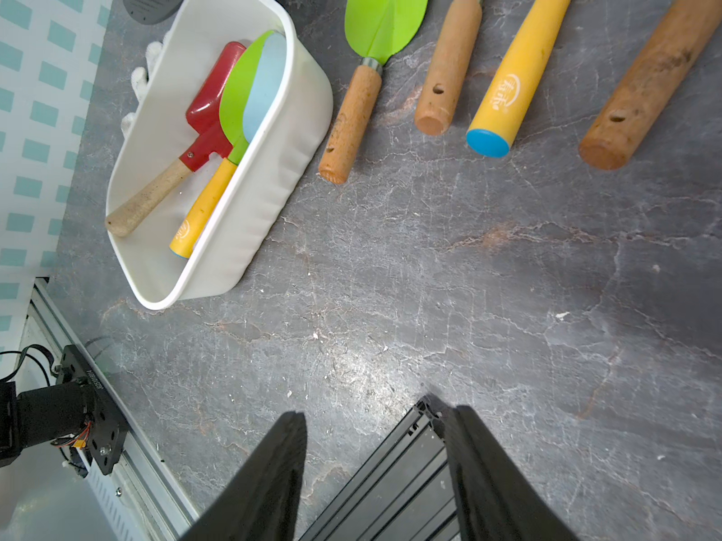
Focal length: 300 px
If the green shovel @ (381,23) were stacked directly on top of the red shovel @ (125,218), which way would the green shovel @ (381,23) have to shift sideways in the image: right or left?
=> Left
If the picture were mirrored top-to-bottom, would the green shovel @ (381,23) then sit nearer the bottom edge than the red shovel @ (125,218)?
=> Yes
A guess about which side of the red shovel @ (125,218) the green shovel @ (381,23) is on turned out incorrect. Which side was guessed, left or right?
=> Left
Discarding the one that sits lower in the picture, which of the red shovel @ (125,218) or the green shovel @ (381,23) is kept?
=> The green shovel
